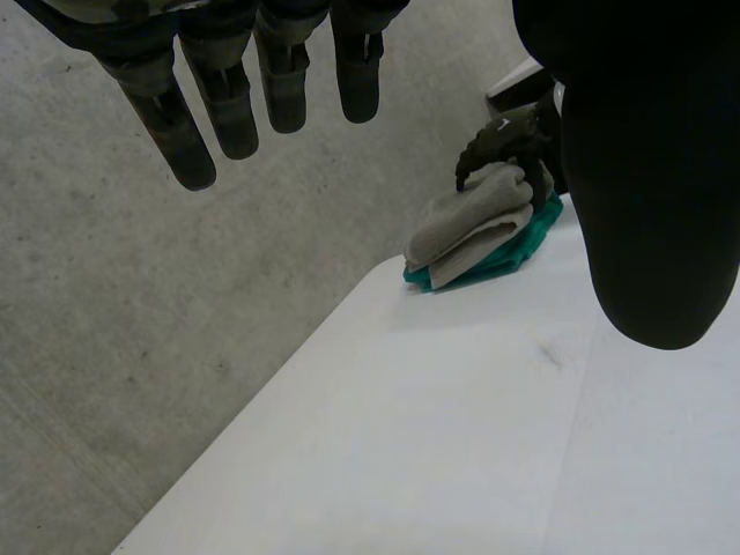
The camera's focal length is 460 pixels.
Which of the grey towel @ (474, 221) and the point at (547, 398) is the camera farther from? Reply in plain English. Between the grey towel @ (474, 221) and the point at (547, 398), the object deeper in the scene is the grey towel @ (474, 221).
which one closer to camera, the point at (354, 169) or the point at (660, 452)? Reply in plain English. Between the point at (354, 169) and the point at (660, 452), the lens is nearest to the point at (660, 452).
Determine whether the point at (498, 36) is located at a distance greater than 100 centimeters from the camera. yes
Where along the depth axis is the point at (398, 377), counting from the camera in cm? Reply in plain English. The distance from the camera to the point at (398, 377) is 53.5 centimeters.
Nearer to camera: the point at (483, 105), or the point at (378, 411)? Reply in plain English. Between the point at (378, 411) and the point at (483, 105), the nearer to the camera turns out to be the point at (378, 411).
